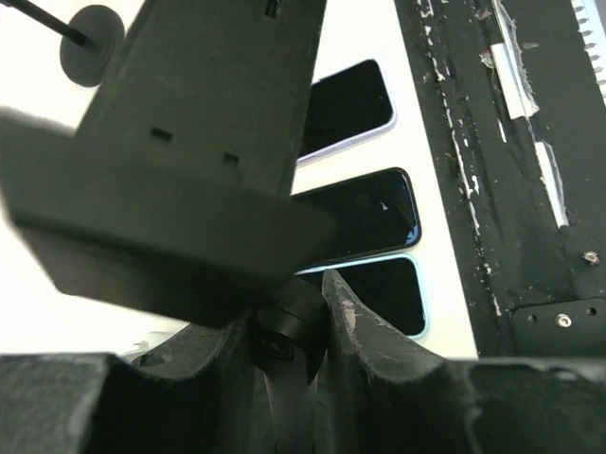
From the camera, how far is the spot at pixel (x=453, y=308)?

0.357 m

Which one is less deep in the scene, the spot at pixel (x=53, y=330) or the spot at pixel (x=436, y=213)?

The spot at pixel (x=436, y=213)

The spot at pixel (x=335, y=183) or the spot at pixel (x=566, y=350), which one's closer?

The spot at pixel (x=566, y=350)

What distance is the spot at pixel (x=448, y=78) from the camera at?

0.374 m

What is the Euclidean distance between the spot at pixel (x=53, y=330) and the spot at pixel (x=436, y=213)?

0.523 m

What's the camera's distance to the spot at pixel (x=38, y=86)?

0.610 m

